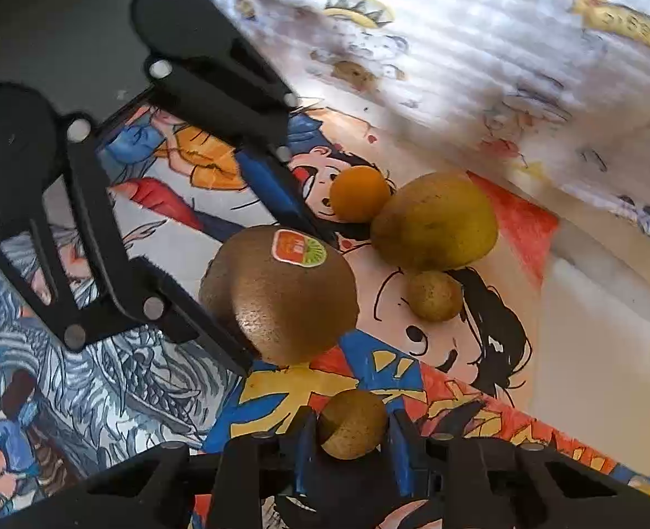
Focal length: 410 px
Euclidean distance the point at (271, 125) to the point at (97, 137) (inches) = 2.9
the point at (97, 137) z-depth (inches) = 4.5
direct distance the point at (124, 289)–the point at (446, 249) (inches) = 5.9
